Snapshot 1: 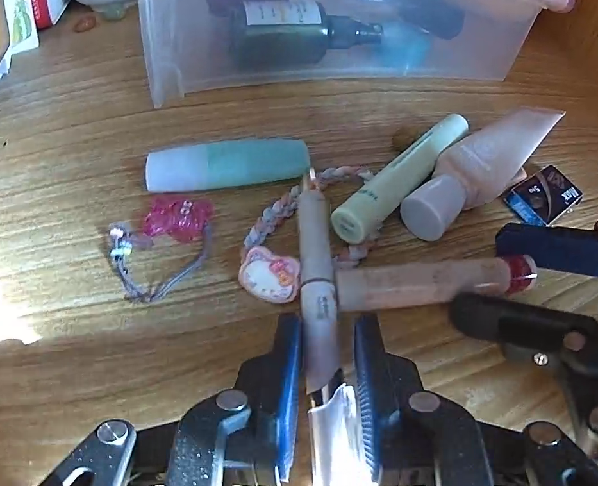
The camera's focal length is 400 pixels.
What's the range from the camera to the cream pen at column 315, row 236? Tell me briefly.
Somewhere near 5.4 inches.
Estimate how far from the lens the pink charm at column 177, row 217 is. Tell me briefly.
The depth is 6.0 inches.
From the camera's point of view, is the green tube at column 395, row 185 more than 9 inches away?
No
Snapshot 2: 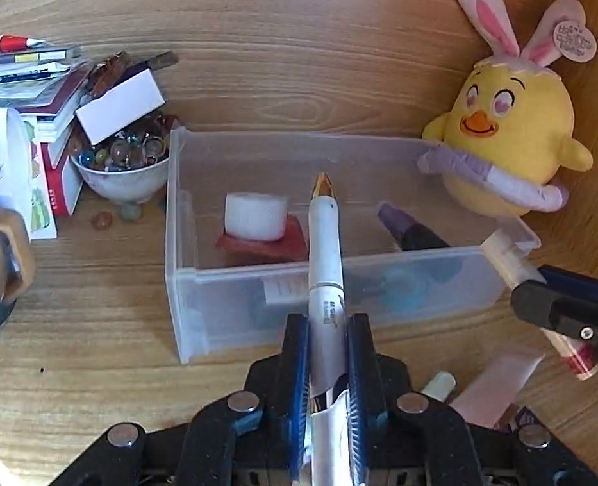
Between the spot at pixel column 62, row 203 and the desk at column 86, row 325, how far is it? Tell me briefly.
4.5 inches or so.
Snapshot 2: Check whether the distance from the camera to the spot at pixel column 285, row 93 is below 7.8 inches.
No
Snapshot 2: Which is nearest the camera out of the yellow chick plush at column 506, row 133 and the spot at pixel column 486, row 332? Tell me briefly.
Should be the spot at pixel column 486, row 332.
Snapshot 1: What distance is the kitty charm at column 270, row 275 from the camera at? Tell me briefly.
Roughly 5.3 inches.
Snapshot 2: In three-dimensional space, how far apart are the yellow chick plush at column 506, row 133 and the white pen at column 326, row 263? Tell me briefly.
It comes to 11.6 inches.
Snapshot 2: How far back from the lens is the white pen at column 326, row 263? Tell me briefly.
About 5.2 inches from the camera.
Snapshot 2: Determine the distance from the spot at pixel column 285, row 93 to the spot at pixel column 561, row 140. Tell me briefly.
Straight line: 11.3 inches.
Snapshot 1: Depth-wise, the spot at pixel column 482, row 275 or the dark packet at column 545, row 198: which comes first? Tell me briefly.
The spot at pixel column 482, row 275 is nearer the lens.
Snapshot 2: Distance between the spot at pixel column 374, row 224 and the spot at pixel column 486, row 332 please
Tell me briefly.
Close to 5.7 inches.
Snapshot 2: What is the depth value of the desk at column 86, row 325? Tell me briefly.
Somewhere near 9.4 inches.
